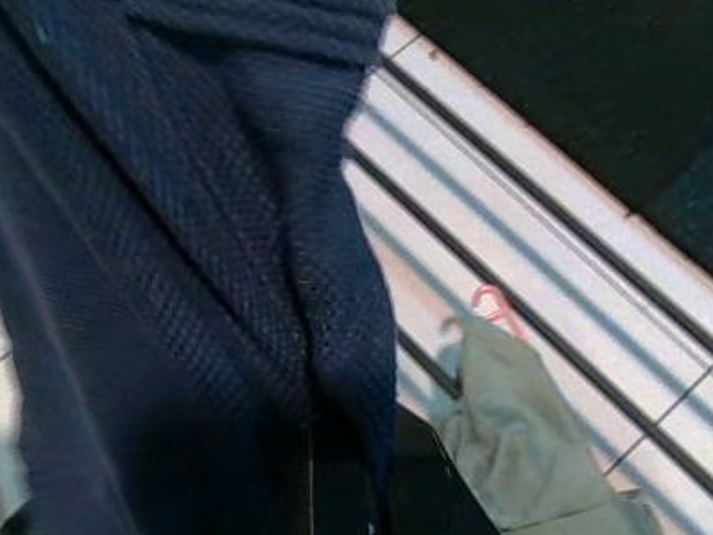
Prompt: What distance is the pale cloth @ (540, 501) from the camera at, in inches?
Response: Maybe 25.3 inches.

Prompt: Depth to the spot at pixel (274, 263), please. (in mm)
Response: I'd say 87 millimeters.

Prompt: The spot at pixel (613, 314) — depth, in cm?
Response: Approximately 80.9 centimeters.

